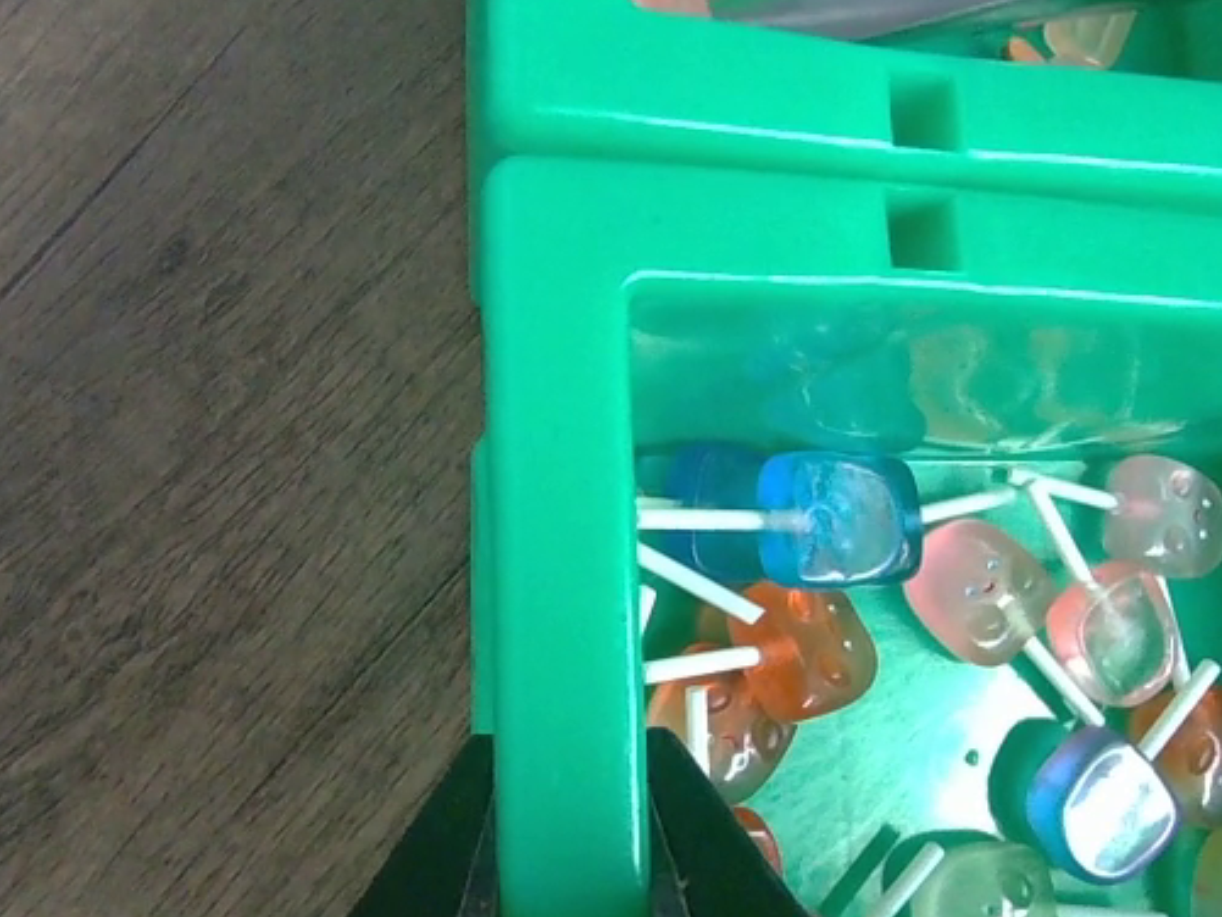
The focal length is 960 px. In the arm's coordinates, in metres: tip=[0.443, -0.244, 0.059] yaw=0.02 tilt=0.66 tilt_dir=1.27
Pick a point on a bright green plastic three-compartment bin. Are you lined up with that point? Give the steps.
Bright green plastic three-compartment bin: at (762, 237)
Where the gripper would land if it went straight down: (574, 788)
Gap right in the picture ≈ 0.010 m
Gap up in the picture ≈ 0.047 m
Picture right, in the arm's axes = (cos(yaw), sin(yaw)) = (cos(0.02), sin(0.02)) = (1.000, 0.020)
Picture up, in the arm's axes = (-sin(yaw), cos(yaw)) = (-0.020, 1.000)
Move = gap right × picture right + gap up × picture up = 0.010 × (1.000, 0.020) + 0.047 × (-0.020, 1.000) = (0.009, 0.047) m
Target = tip + move = (0.443, -0.244) + (0.009, 0.047) = (0.452, -0.197) m
Distance to move = √(0.009² + 0.047²) = 0.048 m
Lined up (within 0.02 m)? 0.048 ≥ 0.02, so no
